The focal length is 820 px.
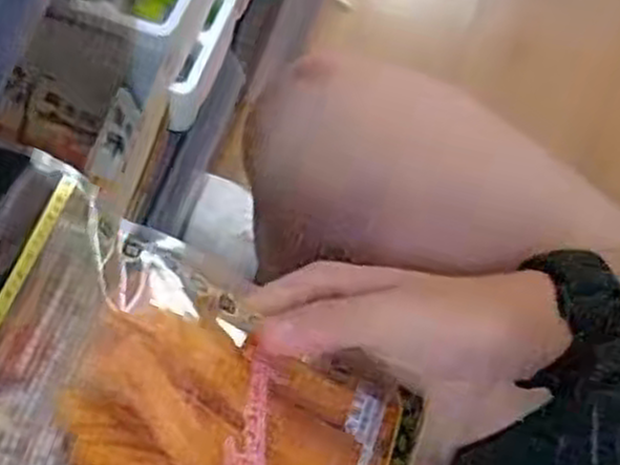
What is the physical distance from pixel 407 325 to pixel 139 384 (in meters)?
0.104

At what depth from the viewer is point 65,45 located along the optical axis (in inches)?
27.75

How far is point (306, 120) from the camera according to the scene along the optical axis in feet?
1.471

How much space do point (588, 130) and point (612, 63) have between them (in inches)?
4.40

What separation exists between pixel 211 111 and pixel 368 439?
0.632m

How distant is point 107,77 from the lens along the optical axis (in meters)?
0.727

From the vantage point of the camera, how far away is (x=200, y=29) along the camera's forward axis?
29.72 inches

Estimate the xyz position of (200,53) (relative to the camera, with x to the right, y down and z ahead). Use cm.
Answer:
(-10.1, -16.3, 76.2)

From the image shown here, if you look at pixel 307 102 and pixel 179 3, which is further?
pixel 179 3

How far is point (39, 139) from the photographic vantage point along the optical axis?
2.321 feet

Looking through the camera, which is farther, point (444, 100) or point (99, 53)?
point (99, 53)

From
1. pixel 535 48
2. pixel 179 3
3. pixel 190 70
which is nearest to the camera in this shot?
pixel 179 3

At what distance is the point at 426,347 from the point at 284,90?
0.578ft

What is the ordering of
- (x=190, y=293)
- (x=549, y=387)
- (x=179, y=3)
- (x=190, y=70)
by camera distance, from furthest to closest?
(x=190, y=70), (x=179, y=3), (x=549, y=387), (x=190, y=293)

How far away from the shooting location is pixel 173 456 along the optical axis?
281 millimetres

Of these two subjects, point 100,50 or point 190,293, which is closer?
point 190,293

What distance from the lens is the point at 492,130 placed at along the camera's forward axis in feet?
1.522

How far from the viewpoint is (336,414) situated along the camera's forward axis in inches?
12.91

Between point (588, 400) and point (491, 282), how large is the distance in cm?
8.1

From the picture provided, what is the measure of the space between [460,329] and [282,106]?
0.172 m

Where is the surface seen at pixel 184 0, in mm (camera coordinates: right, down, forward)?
(-104, -189, 683)

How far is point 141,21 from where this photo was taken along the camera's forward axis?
0.671 metres

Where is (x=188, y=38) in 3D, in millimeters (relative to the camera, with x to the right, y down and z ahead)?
(-109, -172, 742)
